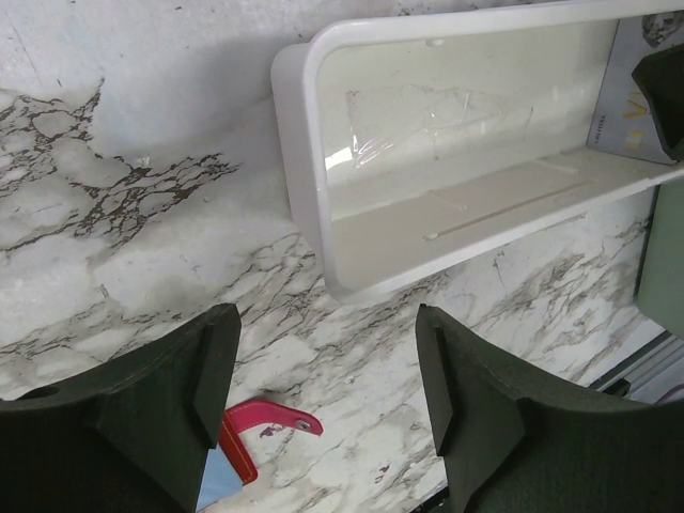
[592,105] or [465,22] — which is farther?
[592,105]

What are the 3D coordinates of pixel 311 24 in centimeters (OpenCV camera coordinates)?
(-1.4, -9.9, 17.4)

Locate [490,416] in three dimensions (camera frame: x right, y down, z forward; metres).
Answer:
(0.026, 0.028, 0.075)

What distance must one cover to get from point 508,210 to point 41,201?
0.671 ft

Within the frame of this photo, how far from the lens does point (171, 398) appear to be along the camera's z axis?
0.09 meters

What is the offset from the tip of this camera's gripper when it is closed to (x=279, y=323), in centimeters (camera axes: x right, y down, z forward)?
(-3.0, 1.5, 8.4)

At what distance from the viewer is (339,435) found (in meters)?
0.30

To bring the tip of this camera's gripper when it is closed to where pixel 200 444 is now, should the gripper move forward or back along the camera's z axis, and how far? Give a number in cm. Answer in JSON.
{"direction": "back", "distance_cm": 4.0}

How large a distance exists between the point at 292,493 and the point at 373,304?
0.525 feet

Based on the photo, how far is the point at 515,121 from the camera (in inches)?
9.94

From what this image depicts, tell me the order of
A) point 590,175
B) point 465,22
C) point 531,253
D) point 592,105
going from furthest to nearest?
1. point 531,253
2. point 592,105
3. point 590,175
4. point 465,22

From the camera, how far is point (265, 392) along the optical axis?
0.820 ft

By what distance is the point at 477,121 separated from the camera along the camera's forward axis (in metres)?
0.24

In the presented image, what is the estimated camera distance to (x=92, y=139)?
155mm

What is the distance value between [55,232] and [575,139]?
0.31 meters

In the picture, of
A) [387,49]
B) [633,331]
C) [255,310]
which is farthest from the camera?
[633,331]

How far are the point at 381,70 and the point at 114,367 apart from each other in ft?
0.56

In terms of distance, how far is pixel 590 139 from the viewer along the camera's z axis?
0.29 m

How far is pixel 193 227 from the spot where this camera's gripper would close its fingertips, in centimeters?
8.0

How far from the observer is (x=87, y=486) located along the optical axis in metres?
0.07

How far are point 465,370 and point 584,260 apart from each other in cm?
32.5

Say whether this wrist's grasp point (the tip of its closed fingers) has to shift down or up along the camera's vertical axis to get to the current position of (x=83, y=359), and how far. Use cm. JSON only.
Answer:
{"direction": "down", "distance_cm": 2.6}

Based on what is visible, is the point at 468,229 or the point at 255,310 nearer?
the point at 468,229

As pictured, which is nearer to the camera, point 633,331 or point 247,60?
point 247,60

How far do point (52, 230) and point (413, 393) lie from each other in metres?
0.26

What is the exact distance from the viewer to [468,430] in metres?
0.09

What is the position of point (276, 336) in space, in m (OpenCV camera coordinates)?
(-0.039, 0.042, 0.236)
